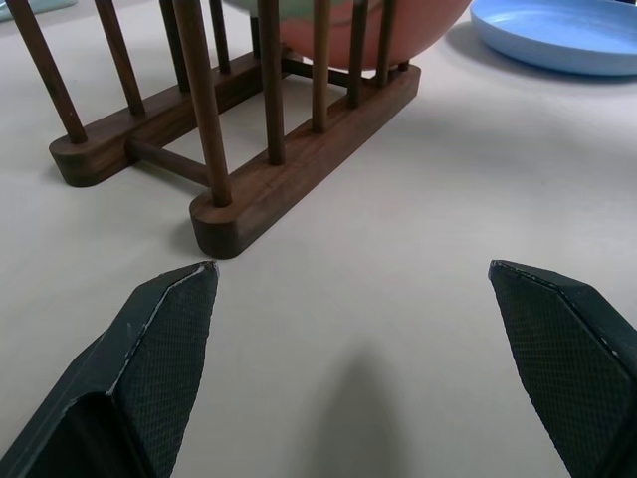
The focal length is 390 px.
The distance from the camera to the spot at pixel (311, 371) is 13 centimeters.
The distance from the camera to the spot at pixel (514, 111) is 28 centimeters.
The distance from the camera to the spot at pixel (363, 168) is 22 centimeters.
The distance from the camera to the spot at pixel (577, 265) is 17 centimeters.
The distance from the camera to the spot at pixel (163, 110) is 22 centimeters.
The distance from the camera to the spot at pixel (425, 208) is 20 centimeters.
